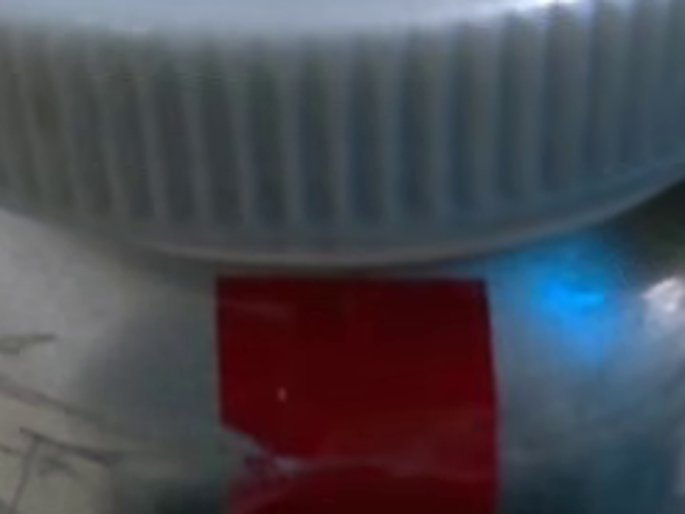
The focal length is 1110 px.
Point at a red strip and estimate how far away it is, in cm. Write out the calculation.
Position in the image: (360, 383)
Edges: (237, 487), (495, 487)
Apparent size = 495 - 237 = 258 px
True size ≈ 1.4 cm
Distance = focal length * true size / apparent size = 1110 * 1.4 / 258 = 6.0 cm
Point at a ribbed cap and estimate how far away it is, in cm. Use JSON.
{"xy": [366, 9], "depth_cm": 5.4}
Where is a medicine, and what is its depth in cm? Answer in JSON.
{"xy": [335, 94], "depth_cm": 5.4}
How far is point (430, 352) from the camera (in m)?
0.06
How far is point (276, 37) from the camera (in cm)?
5.3
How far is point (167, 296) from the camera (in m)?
0.06
